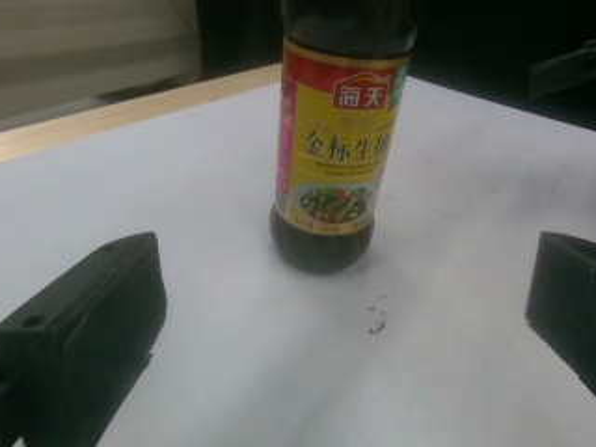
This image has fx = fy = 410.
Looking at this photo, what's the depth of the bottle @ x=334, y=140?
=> Looks like 7.5 inches.
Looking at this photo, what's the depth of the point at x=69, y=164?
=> Looks like 12.9 inches.
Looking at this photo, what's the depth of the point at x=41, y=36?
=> Looks like 50.6 inches.
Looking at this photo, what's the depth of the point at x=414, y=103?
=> Looks like 19.8 inches.
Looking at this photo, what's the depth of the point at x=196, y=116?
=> Looks like 16.5 inches.
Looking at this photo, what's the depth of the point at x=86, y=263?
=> Looks like 3.0 inches.
